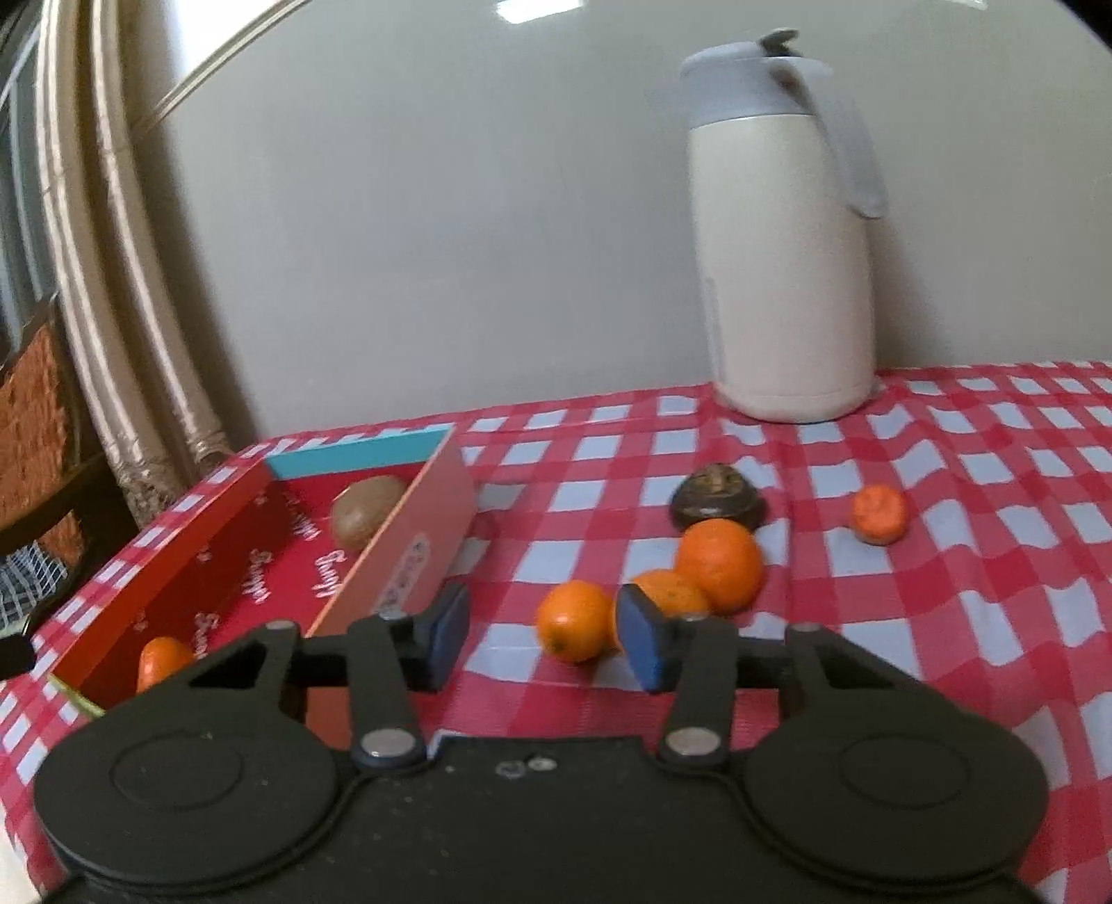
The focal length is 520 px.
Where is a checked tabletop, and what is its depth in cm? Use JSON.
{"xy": [973, 591], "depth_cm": 14.8}
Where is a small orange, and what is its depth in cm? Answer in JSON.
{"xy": [573, 620], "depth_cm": 18.6}
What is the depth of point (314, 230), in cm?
48.7
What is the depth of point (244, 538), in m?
0.308
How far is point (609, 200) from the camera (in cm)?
39.7
